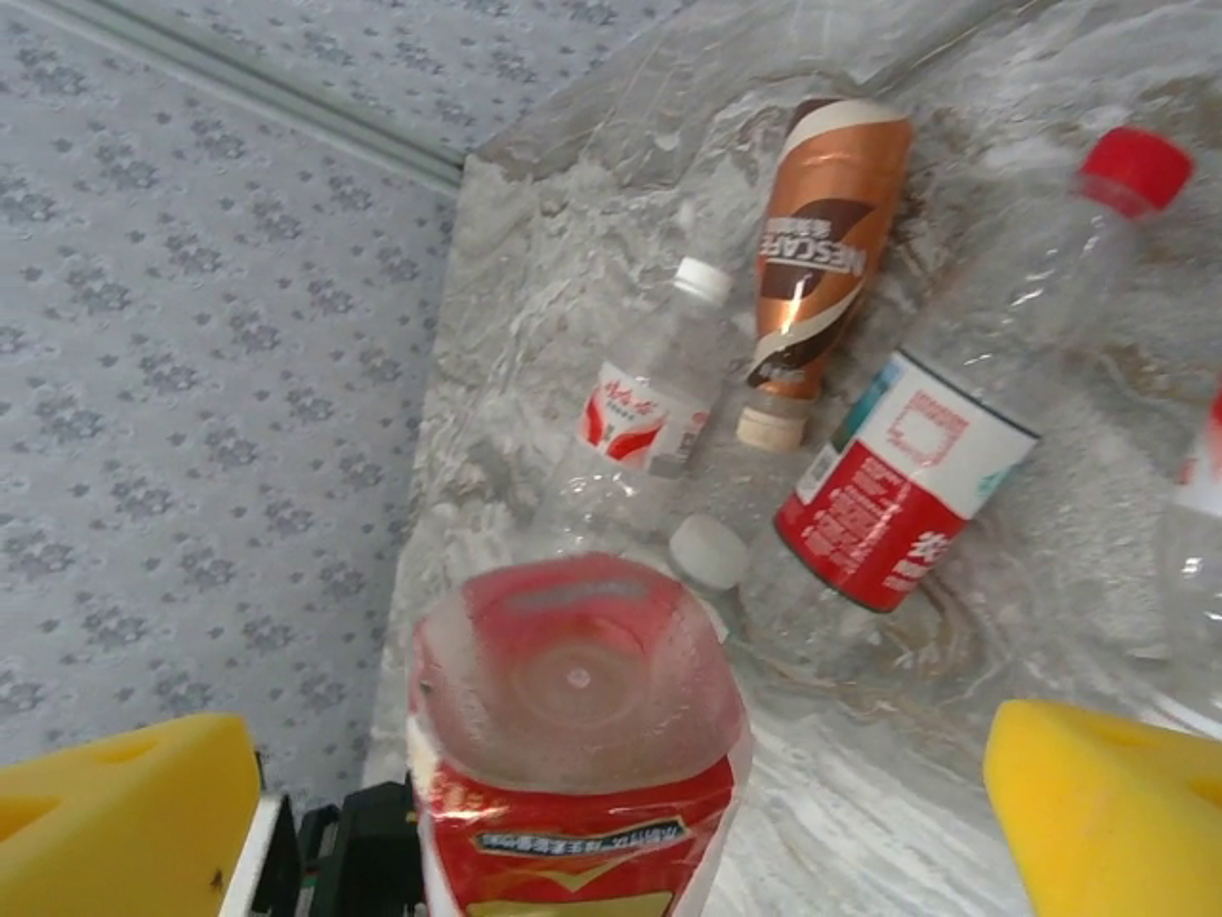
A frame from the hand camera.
Measured end to end, the red cap is approximately 3.1 cm.
